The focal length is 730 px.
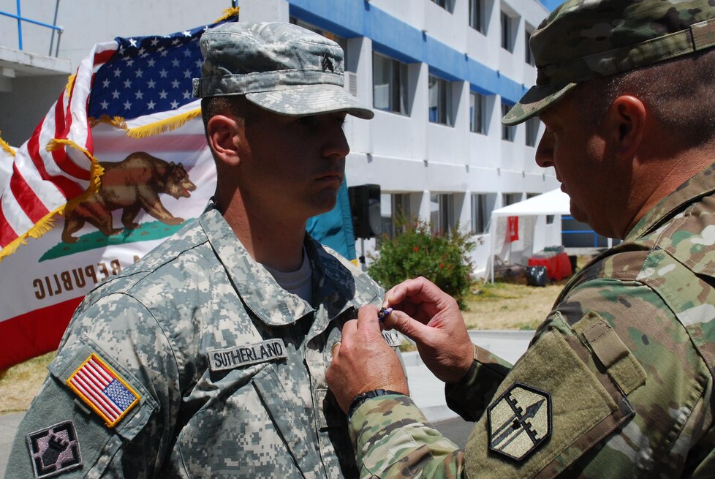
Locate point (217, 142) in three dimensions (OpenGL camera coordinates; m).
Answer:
(-0.42, 0.29, -2.20)

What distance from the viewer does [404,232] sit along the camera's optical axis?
628 inches

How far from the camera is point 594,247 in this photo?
31001mm

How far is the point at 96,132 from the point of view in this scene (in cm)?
521

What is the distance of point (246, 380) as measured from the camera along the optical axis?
1.88 metres

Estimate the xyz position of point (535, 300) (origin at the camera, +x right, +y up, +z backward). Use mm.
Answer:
(4167, -1438, -17202)

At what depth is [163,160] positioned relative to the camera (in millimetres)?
5364

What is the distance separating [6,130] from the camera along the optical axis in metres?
11.9

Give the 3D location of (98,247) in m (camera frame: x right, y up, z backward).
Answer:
(-1.84, -0.06, -5.16)

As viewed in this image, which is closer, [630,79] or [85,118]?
[630,79]

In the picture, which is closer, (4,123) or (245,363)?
(245,363)

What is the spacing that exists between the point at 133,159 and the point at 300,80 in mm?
3507

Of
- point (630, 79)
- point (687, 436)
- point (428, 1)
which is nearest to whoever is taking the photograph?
point (687, 436)

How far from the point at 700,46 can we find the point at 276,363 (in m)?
1.26

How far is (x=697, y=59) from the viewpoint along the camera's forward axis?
155cm

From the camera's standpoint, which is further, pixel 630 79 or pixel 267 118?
pixel 267 118

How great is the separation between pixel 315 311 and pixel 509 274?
65.6ft

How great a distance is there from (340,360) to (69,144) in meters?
3.29

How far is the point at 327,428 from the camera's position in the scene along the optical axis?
199 centimetres

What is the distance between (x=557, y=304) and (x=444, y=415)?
589cm

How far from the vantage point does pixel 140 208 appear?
5.30 m

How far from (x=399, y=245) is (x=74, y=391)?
1360 cm

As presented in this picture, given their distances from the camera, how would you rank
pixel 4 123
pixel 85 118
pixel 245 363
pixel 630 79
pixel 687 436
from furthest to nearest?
pixel 4 123
pixel 85 118
pixel 245 363
pixel 630 79
pixel 687 436
